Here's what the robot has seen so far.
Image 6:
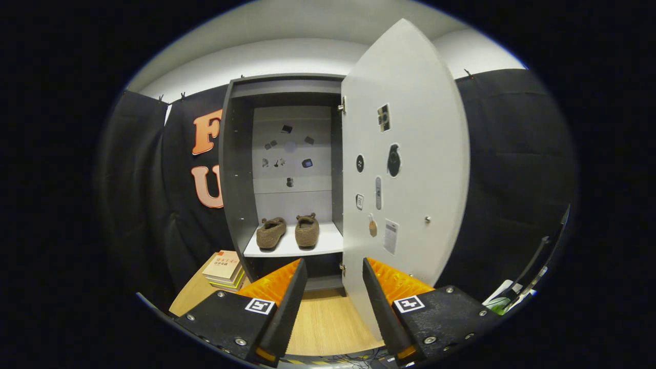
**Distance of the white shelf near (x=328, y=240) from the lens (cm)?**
55.2 centimetres.

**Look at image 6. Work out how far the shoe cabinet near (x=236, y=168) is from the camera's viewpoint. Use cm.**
It's roughly 46.5 centimetres from the lens.

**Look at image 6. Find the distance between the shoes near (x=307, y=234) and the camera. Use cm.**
Roughly 50.7 centimetres from the viewpoint.

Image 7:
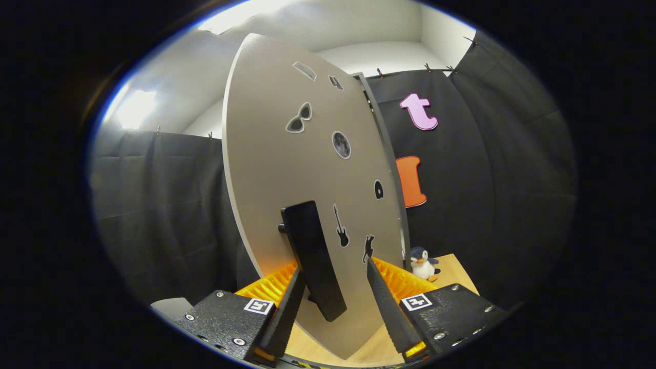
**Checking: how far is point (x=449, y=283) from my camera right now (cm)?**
The camera is 47.5 centimetres from point (x=449, y=283).

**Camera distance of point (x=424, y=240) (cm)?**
Its depth is about 80.3 centimetres.

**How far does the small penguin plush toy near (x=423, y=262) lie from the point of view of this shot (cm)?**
Depth: 58.8 centimetres.

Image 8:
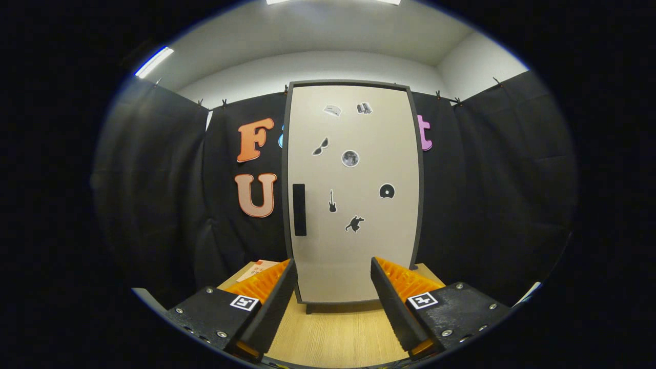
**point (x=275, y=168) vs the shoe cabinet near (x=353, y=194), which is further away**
Probably point (x=275, y=168).

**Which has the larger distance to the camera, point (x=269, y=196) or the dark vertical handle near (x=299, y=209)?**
point (x=269, y=196)

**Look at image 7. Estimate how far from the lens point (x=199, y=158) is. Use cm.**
It's 99.6 centimetres away.

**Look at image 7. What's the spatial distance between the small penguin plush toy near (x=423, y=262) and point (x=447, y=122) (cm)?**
The distance is about 81.7 centimetres.

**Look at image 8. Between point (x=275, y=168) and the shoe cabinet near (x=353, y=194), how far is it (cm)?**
roughly 78.9 centimetres

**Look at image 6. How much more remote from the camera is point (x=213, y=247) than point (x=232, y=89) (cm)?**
I'd say 49.4 centimetres.

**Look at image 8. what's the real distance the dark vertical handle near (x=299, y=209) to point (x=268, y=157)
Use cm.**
Somewhere around 81.8 centimetres.

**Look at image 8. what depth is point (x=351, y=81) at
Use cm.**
Depth: 43.9 centimetres.

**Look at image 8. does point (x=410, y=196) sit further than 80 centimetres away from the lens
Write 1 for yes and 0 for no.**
0

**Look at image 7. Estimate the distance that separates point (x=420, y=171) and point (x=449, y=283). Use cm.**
~65.3 centimetres

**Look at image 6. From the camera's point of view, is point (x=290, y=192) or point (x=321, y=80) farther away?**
Point (x=290, y=192) is farther.

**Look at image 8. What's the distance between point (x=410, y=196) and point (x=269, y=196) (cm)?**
approx 91.6 centimetres

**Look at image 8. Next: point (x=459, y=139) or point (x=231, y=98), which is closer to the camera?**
Point (x=459, y=139), by the look of it.

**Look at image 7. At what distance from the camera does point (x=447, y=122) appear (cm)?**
67.4 centimetres from the camera.

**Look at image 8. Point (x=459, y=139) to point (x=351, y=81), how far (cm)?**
I'd say 93.1 centimetres.

